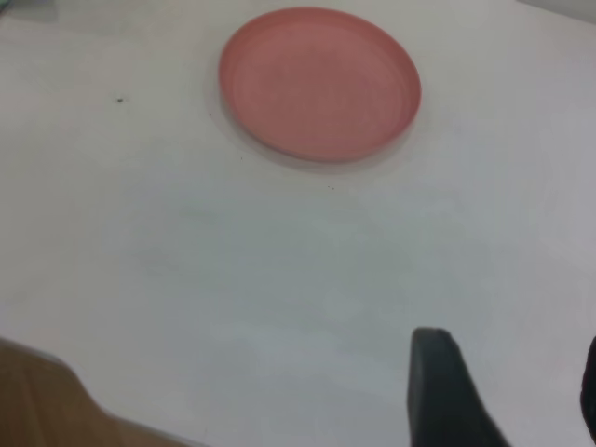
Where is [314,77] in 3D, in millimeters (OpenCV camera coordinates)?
(22, -156, 589)

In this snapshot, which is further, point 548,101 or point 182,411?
point 548,101

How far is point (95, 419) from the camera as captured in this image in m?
0.399

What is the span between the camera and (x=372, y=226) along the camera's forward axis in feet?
1.656

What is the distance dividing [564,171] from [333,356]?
0.307m

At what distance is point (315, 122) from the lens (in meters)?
0.558

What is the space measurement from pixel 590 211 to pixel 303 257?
281 mm

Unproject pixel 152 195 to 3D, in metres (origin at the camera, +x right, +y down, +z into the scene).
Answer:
(-0.123, -0.029, 0.498)

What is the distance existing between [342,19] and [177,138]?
0.796 ft

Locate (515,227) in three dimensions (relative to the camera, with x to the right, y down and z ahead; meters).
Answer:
(0.203, -0.001, 0.521)

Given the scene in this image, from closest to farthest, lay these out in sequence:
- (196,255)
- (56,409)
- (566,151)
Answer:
(56,409) < (196,255) < (566,151)

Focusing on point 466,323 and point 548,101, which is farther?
point 548,101

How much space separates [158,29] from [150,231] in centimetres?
24.8

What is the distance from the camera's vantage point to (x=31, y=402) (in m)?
0.400

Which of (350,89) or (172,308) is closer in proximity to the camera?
(172,308)

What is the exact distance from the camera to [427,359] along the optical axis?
0.108 meters

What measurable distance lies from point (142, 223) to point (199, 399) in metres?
0.157

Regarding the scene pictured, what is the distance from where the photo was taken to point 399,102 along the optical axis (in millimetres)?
583

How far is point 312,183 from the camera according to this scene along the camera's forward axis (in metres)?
0.522

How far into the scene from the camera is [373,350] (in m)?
0.445

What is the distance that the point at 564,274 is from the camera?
19.70 inches

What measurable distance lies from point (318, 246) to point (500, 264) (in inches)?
6.32

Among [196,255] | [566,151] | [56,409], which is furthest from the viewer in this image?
[566,151]
